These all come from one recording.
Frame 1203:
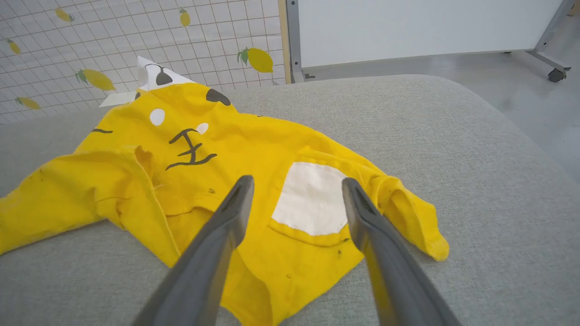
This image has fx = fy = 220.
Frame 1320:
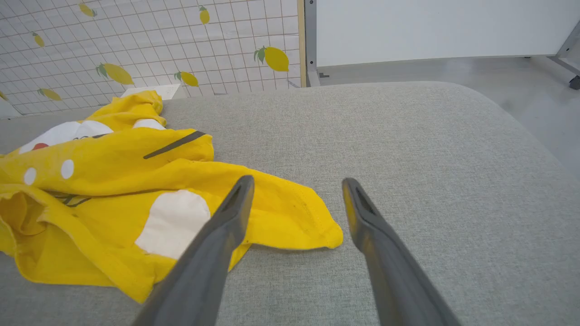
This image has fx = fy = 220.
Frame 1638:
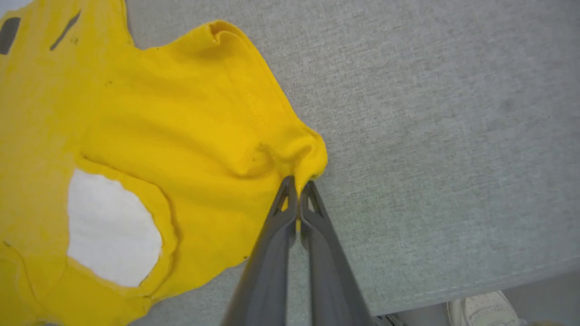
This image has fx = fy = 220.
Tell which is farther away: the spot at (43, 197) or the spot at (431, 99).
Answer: the spot at (43, 197)
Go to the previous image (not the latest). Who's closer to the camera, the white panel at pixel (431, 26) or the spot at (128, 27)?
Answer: the spot at (128, 27)
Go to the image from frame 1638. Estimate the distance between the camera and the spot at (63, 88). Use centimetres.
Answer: 12.7 centimeters
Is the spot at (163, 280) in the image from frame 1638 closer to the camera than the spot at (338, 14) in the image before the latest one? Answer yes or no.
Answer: yes
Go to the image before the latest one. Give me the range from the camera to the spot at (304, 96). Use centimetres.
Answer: 34.0 centimeters
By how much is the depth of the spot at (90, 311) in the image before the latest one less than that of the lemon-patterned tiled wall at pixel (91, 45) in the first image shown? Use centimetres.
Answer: 52.8 centimeters
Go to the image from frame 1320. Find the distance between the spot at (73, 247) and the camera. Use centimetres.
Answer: 18.3 centimeters
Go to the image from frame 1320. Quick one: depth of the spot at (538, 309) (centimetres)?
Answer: 15.3 centimeters
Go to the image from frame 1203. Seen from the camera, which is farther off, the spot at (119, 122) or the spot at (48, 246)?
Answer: the spot at (119, 122)
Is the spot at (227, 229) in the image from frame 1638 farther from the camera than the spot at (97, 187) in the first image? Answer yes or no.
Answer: no
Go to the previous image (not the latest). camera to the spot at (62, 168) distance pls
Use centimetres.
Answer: 20.0 centimeters
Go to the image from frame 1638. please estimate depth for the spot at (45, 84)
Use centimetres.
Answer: 12.9 centimeters
